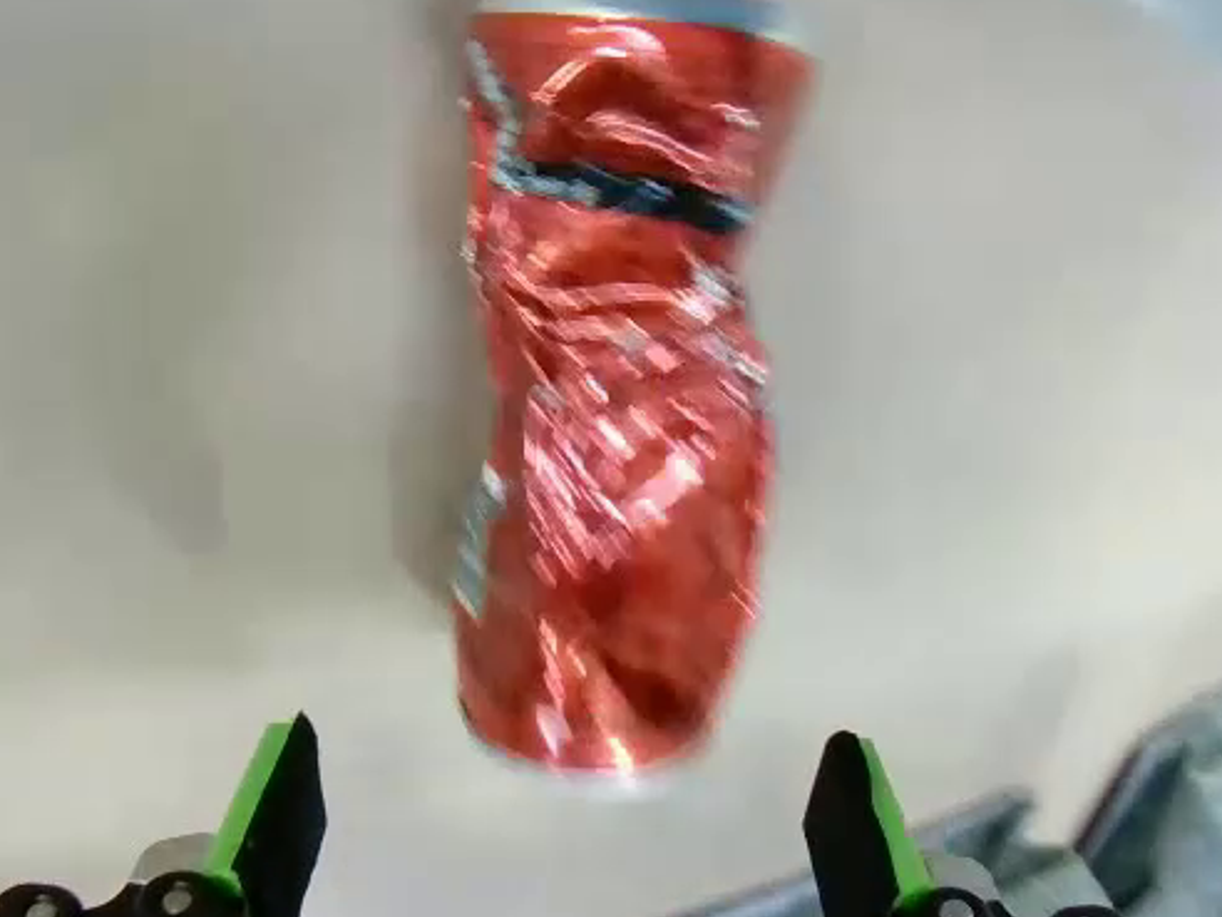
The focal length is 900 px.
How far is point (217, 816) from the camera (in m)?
0.193
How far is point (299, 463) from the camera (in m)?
0.158
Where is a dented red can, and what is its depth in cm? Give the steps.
Location: (619, 398)
Opposite edges: (491, 369), (769, 376)
Size in the image = sqrt((769 - 491)^2 + (376 - 369)^2) = 278 px
Real size: about 4.1 cm
Distance from the camera = focal length * real size / size in the image = 900 * 4.1 / 278 = 13.3 cm
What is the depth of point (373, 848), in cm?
21.4
